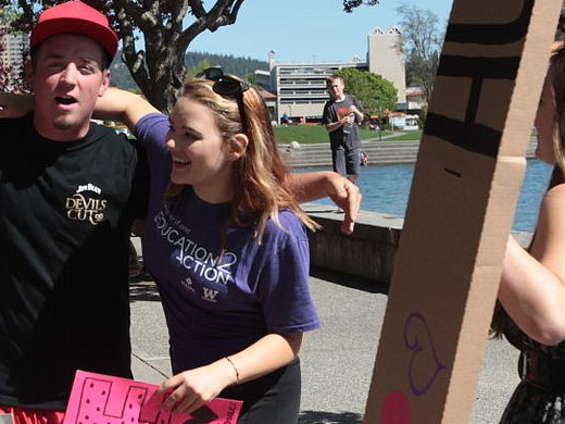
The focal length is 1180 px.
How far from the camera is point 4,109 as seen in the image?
3190 millimetres

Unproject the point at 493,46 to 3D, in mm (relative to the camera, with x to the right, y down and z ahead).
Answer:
(334, -262, 1867)

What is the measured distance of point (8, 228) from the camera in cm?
303

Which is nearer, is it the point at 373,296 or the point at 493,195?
the point at 493,195

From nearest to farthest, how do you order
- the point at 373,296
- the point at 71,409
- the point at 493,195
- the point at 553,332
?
the point at 493,195 < the point at 553,332 < the point at 71,409 < the point at 373,296

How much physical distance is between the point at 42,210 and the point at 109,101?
47 centimetres

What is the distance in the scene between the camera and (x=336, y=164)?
16880mm

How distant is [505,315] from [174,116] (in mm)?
962

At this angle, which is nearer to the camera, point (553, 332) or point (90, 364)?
point (553, 332)

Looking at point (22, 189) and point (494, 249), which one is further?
point (22, 189)

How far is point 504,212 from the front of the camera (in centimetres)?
182

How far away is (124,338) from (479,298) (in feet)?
5.25

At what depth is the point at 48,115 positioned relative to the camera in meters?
3.06

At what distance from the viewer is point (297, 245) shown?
297 centimetres

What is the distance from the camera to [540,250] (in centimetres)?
237

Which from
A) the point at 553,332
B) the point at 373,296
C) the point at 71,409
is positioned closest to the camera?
the point at 553,332

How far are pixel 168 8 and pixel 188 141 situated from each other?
1006 cm

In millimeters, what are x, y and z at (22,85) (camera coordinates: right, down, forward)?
(-4755, -2312, 21241)

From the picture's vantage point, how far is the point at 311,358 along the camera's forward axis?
8642 millimetres

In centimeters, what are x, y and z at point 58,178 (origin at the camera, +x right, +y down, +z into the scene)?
(-59, -9, 308)

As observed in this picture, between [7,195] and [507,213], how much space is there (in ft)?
5.35

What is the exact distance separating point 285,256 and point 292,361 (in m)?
0.32

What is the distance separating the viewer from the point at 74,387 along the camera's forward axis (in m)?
2.82
